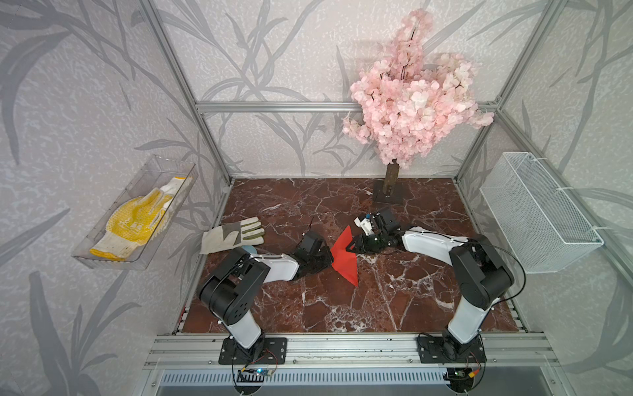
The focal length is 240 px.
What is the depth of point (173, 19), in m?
0.753
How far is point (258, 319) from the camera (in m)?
0.817
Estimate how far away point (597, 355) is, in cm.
63.3
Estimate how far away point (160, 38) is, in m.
0.763
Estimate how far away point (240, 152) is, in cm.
115.9
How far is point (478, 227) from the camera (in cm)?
109.3
